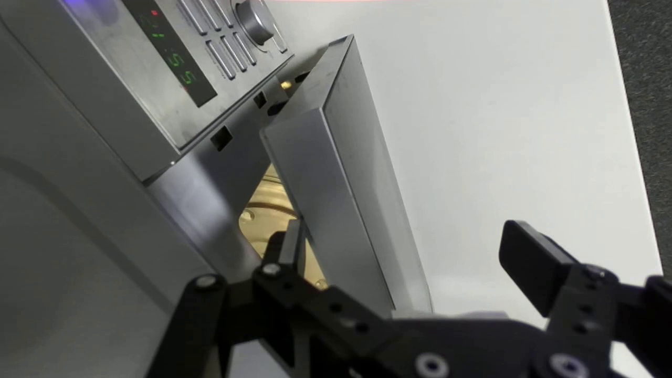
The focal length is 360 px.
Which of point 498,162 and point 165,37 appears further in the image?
point 498,162

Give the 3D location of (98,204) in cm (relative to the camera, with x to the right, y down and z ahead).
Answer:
(-10.1, 0.7, 15.7)

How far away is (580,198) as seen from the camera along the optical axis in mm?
411

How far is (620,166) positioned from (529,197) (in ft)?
0.31

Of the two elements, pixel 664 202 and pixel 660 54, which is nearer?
pixel 660 54

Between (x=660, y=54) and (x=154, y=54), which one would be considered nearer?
(x=154, y=54)

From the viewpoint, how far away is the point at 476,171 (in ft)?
1.33

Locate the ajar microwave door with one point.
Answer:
(330, 210)

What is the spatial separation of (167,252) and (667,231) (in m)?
1.95

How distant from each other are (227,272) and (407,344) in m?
0.12

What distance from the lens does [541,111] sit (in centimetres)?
36.7

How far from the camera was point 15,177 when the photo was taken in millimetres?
154

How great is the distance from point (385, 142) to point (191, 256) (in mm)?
268

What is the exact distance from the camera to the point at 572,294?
0.320 ft

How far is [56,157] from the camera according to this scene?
14.7 centimetres

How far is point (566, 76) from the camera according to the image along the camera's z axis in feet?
1.15

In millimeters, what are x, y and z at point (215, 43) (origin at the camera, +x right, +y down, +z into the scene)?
(-65, -82, 204)

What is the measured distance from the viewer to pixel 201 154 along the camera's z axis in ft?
0.66
